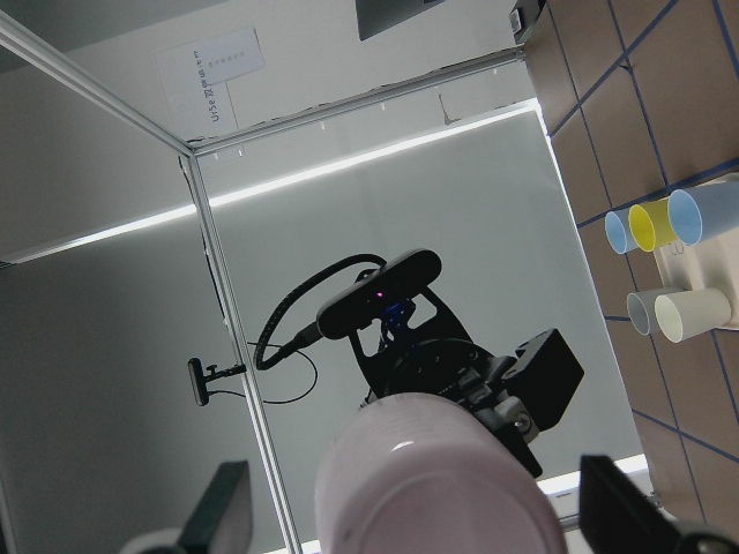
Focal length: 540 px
Pick the farther one: the spot at 435,309 or the spot at 432,171.
The spot at 432,171.
Find the distance between the spot at 321,335 and the camera. Use meters. No need to be exact.
Roughly 0.4 m.
Checking: how far is the spot at 344,54 from my camera right now? Use meters. No need to be exact.
Roughly 2.8 m.
What's the camera depth reading for the spot at 310,77? Use meters. No need to be exact.
Roughly 2.8 m.
What distance separates the spot at 666,450 from the camera? Use meters. No need to be exact.
Roughly 1.2 m.
